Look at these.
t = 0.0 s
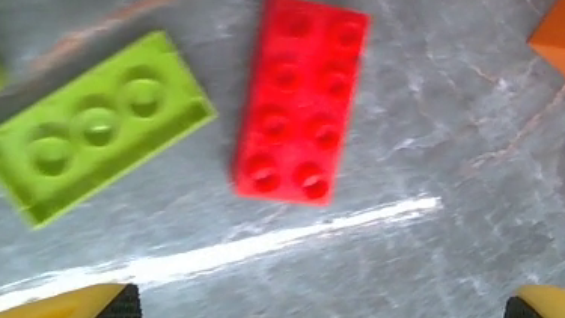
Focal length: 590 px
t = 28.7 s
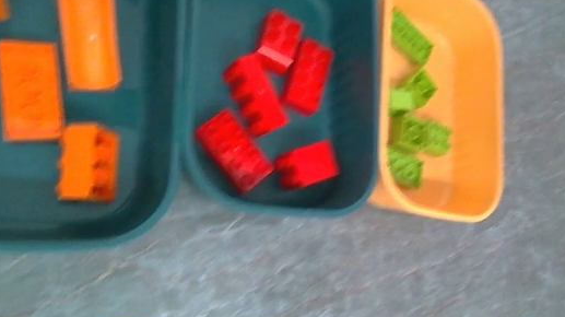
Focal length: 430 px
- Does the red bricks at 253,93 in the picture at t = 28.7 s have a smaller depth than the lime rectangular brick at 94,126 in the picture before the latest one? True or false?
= false
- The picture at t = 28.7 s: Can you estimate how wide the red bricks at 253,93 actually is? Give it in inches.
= 1.3
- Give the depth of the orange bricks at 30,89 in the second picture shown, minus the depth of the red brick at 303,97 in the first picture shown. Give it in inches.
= 3.8
